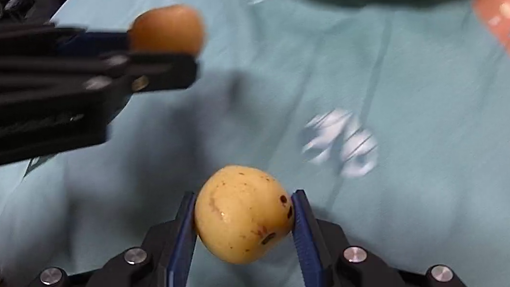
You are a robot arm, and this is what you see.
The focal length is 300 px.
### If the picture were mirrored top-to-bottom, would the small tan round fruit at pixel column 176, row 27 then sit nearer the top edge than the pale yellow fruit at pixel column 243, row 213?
no

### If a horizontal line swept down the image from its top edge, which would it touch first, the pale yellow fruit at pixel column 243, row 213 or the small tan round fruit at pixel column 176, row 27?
the small tan round fruit

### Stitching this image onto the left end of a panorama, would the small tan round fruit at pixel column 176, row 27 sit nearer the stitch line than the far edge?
no

